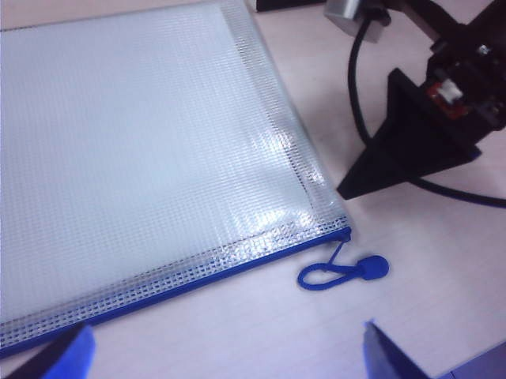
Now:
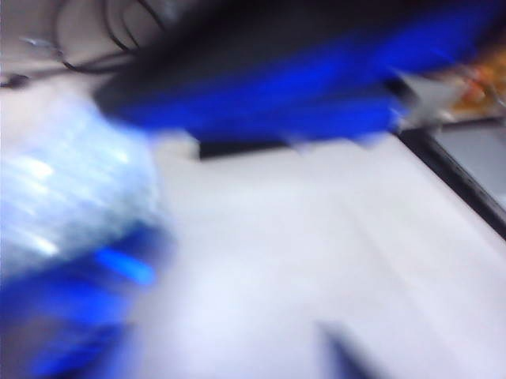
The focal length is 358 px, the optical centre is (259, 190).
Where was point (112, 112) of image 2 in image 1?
moved
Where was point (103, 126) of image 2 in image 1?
moved
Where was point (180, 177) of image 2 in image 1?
[240, 32]
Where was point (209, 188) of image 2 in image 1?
[276, 46]
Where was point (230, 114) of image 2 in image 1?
moved
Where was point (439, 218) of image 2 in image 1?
out of view
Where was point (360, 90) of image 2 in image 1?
moved
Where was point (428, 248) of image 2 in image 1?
out of view
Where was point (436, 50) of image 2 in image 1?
moved
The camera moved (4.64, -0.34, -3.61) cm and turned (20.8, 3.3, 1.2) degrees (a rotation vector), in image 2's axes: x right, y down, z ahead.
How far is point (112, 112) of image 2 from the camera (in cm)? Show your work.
In image 1: it moved, so can't triangulate
Depth by eye ≈ 7.1 cm
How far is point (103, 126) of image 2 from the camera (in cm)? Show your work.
In image 1: it moved, so can't triangulate
Depth by eye ≈ 7.0 cm
